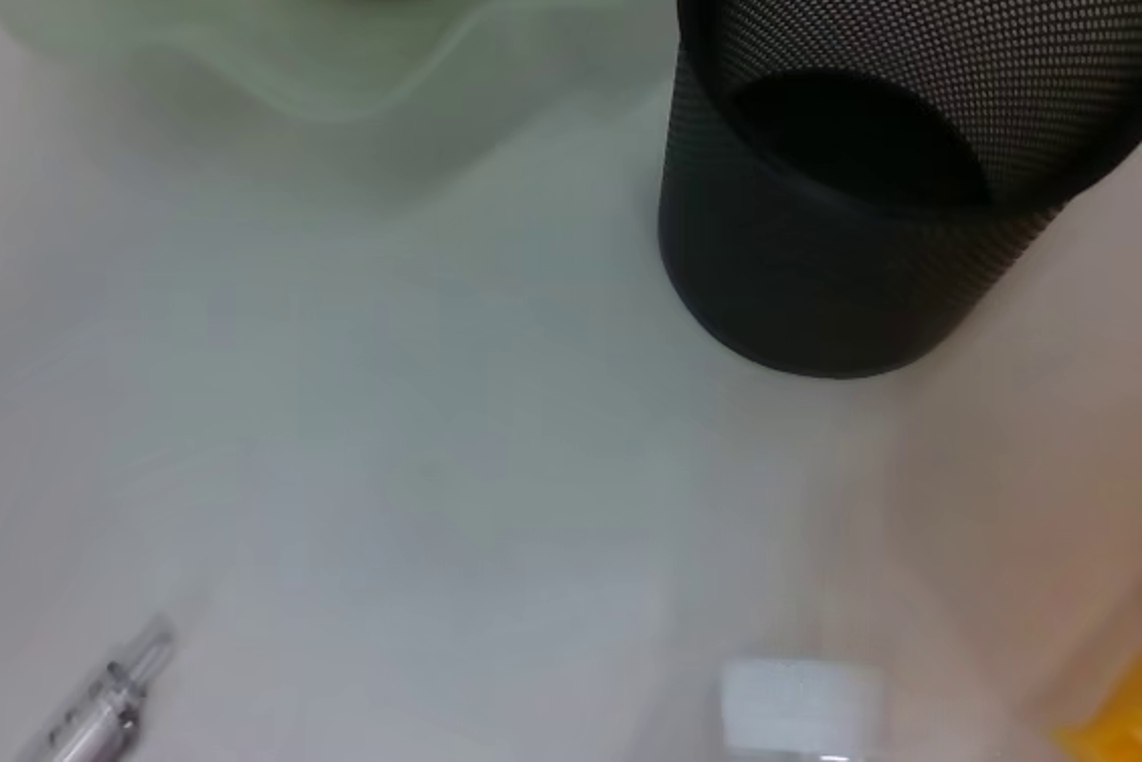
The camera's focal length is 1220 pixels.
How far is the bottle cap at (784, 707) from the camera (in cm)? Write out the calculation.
Real size ≈ 3.4 cm
Edge pixels: (721, 704), (882, 714)
Apparent size = sqrt((882 - 721)^2 + (714 - 704)^2) = 161 px
Distance from the camera = focal length * real size / apparent size = 1220 * 3.4 / 161 = 25.8 cm
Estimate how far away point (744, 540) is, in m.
0.278
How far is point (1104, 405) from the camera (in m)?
0.284
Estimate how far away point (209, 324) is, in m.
0.304
